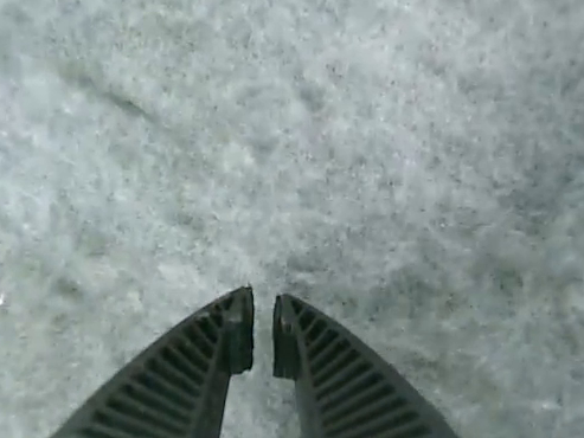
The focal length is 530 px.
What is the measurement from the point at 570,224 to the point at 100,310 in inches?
5.02

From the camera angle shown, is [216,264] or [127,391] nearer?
[127,391]

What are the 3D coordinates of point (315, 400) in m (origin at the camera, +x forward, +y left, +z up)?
(0.095, -0.004, -0.032)

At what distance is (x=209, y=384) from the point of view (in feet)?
0.32

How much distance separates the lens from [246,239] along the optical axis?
0.14 m

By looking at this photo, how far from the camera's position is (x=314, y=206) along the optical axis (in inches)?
5.67

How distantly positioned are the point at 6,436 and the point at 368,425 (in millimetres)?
98

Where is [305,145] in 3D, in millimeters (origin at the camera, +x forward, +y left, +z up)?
(146, -4, 20)

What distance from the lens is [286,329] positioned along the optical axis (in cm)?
11.4

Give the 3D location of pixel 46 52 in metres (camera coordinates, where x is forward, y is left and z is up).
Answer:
(0.147, 0.066, 0.045)

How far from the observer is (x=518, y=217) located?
144mm

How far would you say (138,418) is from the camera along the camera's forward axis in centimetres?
8.9

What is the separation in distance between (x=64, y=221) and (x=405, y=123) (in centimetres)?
9.5

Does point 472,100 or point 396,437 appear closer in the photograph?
point 396,437

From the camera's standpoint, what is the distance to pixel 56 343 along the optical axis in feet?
0.45

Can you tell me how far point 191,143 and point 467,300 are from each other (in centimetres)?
8.5

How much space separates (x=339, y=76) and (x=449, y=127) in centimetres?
3.4

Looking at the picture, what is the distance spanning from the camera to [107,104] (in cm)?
14.5

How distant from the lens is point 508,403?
0.14 meters

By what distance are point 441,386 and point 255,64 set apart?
0.328ft

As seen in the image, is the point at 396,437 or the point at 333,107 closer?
the point at 396,437
